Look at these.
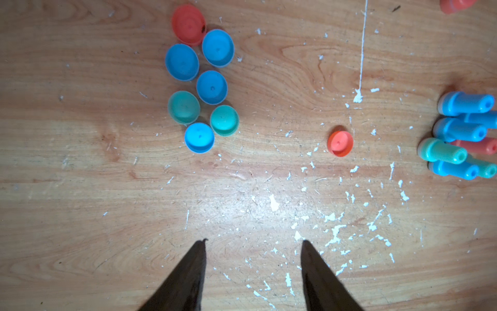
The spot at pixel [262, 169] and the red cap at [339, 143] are 9.0 cm apart.
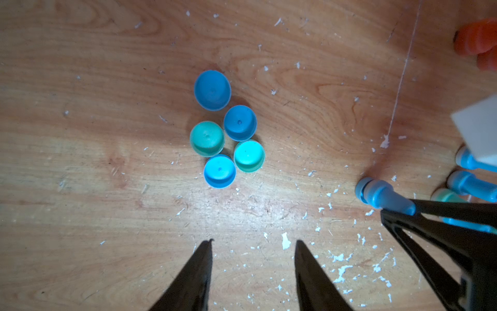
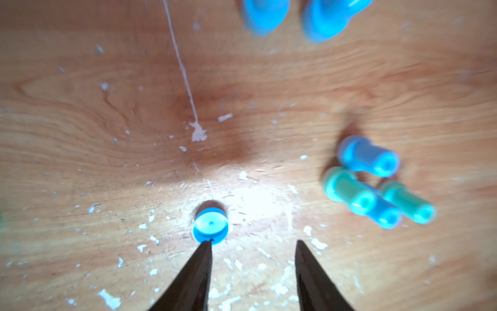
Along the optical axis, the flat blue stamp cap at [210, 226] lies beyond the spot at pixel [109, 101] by 3.0 cm.
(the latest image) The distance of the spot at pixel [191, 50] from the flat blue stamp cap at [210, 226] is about 11.5 cm.
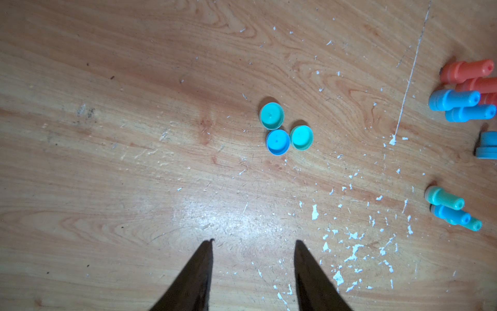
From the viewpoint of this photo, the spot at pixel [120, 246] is 17.5 cm away.
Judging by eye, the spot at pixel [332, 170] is 21.9 cm from the camera.
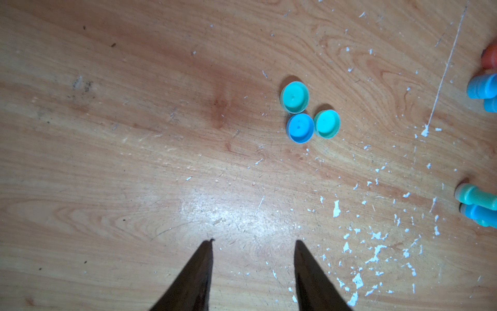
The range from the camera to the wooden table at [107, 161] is 14.2 cm.
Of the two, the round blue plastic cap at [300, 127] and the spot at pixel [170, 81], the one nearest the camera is the spot at pixel [170, 81].
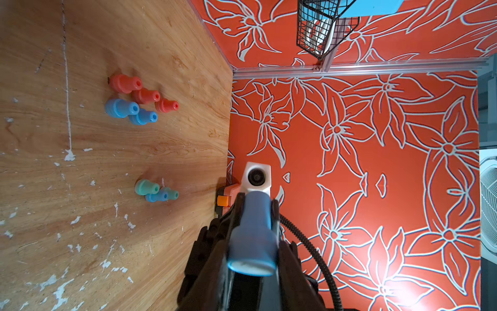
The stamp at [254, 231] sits 9.2 cm from the camera.
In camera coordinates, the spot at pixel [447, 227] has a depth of 59.8 cm.
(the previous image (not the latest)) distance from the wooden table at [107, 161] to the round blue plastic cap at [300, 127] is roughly 17.1 cm
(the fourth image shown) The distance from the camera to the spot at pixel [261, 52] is 17.7 cm.
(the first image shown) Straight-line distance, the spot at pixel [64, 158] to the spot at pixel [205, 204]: 12.6 cm.
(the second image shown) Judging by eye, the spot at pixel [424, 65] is 16.6 cm from the camera.
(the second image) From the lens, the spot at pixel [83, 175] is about 13.1 cm away.
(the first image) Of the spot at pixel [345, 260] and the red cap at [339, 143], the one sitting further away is the spot at pixel [345, 260].
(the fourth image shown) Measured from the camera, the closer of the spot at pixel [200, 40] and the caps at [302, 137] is the spot at pixel [200, 40].
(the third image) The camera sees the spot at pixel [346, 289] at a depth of 18.8 cm.
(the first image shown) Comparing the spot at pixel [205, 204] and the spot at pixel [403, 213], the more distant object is the spot at pixel [403, 213].
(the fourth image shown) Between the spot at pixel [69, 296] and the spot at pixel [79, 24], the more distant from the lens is the spot at pixel [69, 296].
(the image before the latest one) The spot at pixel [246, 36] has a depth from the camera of 14.7 cm.
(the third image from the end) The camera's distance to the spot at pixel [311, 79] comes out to 19.4 cm.
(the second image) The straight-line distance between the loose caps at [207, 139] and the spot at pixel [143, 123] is 4.8 cm.
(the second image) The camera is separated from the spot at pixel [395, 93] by 16.6 cm.
